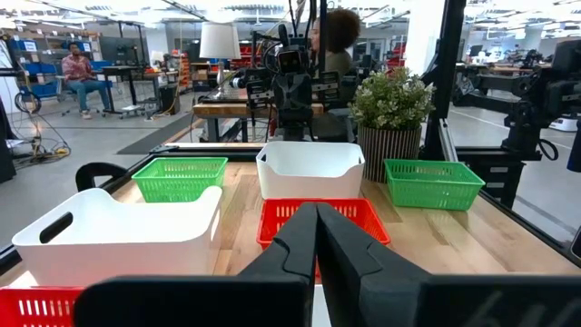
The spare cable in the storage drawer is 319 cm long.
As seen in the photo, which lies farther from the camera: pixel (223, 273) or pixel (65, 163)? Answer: pixel (65, 163)
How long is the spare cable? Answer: 319 cm
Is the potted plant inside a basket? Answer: No, the potted plant is not inside a basket.
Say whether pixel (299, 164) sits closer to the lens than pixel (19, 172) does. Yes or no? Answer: Yes
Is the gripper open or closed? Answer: The gripper looks closed, with its dark fingers together.
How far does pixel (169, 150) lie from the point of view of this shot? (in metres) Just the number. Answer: 0.82
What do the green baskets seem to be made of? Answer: They seem to be made of plastic.
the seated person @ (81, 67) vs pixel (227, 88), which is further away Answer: seated person @ (81, 67)
